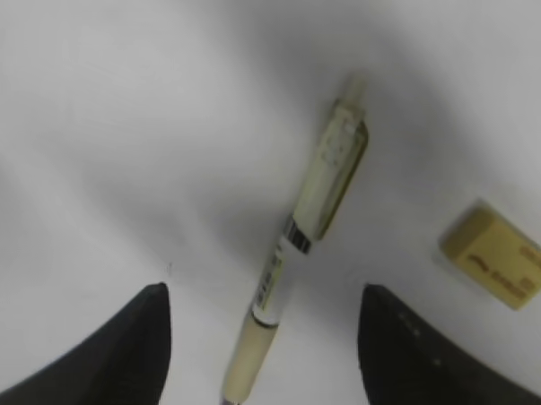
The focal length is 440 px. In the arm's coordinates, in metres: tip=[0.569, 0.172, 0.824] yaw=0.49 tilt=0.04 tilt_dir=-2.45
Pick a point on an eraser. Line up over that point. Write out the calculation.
Eraser: at (493, 266)
Spot straight below the gripper: (267, 244)
Error right in the picture ≈ 0.080 m
Error up in the picture ≈ -0.003 m
Picture right, in the arm's axes = (cos(yaw), sin(yaw)) = (cos(0.49), sin(0.49)) = (0.882, 0.471)
Picture up, in the arm's axes = (-sin(yaw), cos(yaw)) = (-0.471, 0.882)
Move = error right × picture right + error up × picture up = 0.080 × (0.882, 0.471) + (-0.003) × (-0.471, 0.882) = (0.072, 0.035) m
New position = tip + move = (0.569, 0.172) + (0.072, 0.035) = (0.641, 0.207) m
Distance to move = √(0.072² + 0.035²) = 0.080 m
Already lined up (within 0.02 m)? 0.080 ≥ 0.02, so no
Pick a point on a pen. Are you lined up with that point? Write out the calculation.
Pen: at (303, 238)
Spot straight below the gripper: (267, 244)
Error right in the picture ≈ 0.013 m
Error up in the picture ≈ 0.005 m
Picture right, in the arm's axes = (cos(yaw), sin(yaw)) = (cos(0.49), sin(0.49)) = (0.882, 0.471)
Picture up, in the arm's axes = (-sin(yaw), cos(yaw)) = (-0.471, 0.882)
Move = error right × picture right + error up × picture up = 0.013 × (0.882, 0.471) + 0.005 × (-0.471, 0.882) = (0.009, 0.011) m
New position = tip + move = (0.569, 0.172) + (0.009, 0.011) = (0.578, 0.183) m
Distance to move = √(0.009² + 0.011²) = 0.014 m
Lined up (within 0.02 m)? 0.014 < 0.02, so yes
